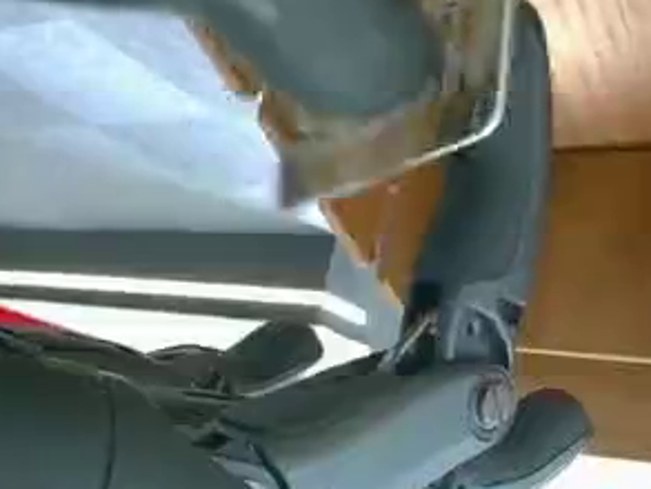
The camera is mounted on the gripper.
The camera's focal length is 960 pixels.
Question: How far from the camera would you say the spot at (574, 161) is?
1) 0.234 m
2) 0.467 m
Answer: 1) 0.234 m

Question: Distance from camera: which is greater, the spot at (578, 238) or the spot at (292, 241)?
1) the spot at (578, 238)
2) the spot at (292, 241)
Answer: 2) the spot at (292, 241)

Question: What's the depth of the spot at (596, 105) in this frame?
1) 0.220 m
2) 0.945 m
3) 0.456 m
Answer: 1) 0.220 m

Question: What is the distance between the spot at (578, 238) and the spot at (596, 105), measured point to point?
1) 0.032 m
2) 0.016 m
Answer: 1) 0.032 m

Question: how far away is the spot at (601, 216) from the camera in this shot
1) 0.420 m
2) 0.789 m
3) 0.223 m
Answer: 3) 0.223 m

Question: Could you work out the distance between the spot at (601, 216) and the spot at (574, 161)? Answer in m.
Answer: 0.018 m

